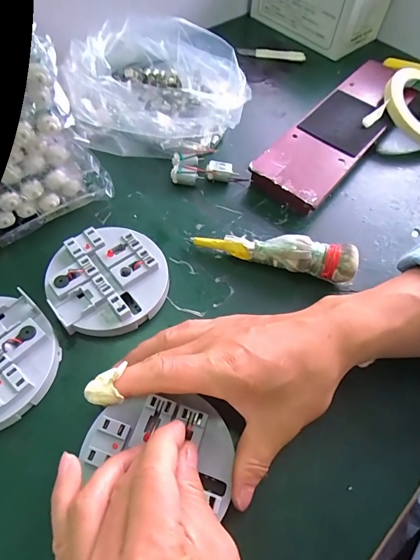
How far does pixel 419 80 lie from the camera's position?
0.455 meters

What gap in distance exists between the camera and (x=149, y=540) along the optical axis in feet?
0.499

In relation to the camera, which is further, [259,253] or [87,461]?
[259,253]

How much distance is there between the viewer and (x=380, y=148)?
0.459 m

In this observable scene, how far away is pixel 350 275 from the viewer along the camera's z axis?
0.308 m

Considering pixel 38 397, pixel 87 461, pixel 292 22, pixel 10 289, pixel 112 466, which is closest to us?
pixel 112 466

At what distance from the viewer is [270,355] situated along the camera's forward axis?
0.230 meters

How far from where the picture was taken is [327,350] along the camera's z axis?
0.235 m

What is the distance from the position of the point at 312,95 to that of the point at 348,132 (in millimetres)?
137

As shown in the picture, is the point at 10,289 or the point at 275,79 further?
the point at 275,79

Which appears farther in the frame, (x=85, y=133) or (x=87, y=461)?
(x=85, y=133)

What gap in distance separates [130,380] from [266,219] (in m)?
0.228

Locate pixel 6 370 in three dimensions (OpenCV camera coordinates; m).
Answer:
(-0.147, 0.066, 0.255)

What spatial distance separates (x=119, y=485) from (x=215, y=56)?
0.432 m

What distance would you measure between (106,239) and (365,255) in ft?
0.827

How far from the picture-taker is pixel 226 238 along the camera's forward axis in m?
0.334

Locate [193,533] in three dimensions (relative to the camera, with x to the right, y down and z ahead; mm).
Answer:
(-9, 132, 183)

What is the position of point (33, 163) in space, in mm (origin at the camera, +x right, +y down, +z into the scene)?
(-160, -106, 319)

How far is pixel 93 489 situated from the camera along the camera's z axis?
188 millimetres

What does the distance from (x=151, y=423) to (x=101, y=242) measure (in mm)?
163

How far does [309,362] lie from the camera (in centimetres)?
23.2

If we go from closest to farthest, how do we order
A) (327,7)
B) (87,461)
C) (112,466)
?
1. (112,466)
2. (87,461)
3. (327,7)

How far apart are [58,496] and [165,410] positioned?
0.266ft
